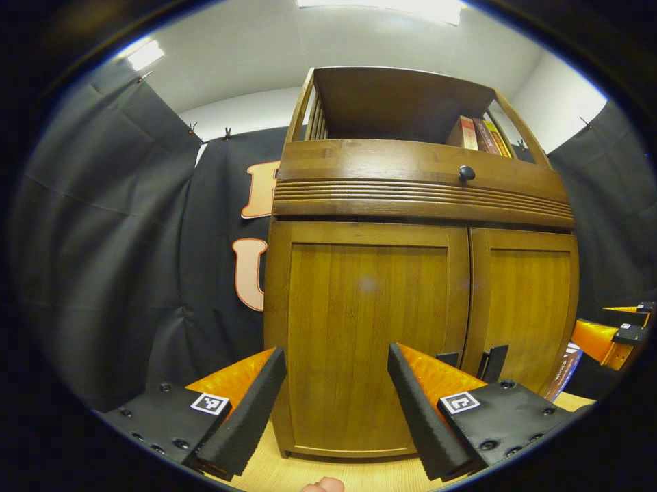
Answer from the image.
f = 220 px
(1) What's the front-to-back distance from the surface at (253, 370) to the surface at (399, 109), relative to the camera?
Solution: 0.507 metres
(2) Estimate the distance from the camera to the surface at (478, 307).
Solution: 0.242 metres
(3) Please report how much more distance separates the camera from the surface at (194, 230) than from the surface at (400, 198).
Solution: 0.544 metres
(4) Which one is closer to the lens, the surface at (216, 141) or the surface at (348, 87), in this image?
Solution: the surface at (348, 87)
